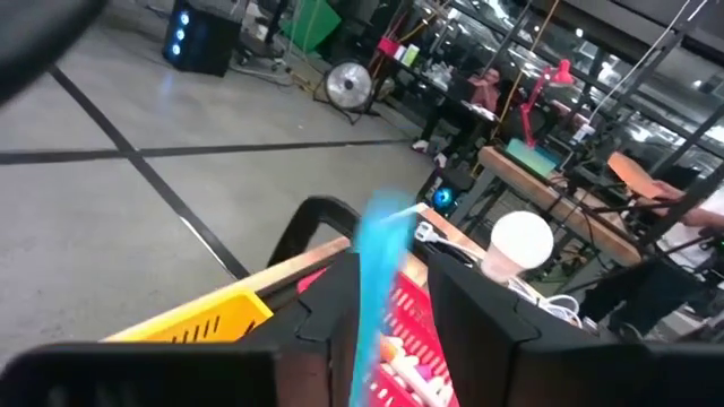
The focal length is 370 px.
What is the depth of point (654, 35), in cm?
366.3
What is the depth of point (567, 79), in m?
1.942
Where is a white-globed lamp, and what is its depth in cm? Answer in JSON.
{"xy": [522, 237], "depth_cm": 35.1}
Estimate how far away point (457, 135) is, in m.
4.015
